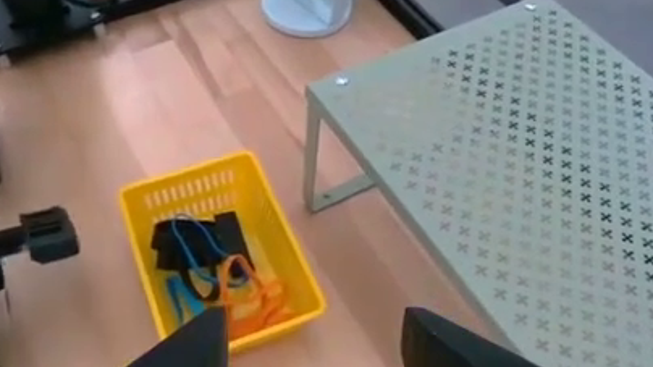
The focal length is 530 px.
Determine how far the end effector tips are from the yellow tray at [227, 261]. No need to be exact. Reply in plain English.
31 centimeters, roughly.
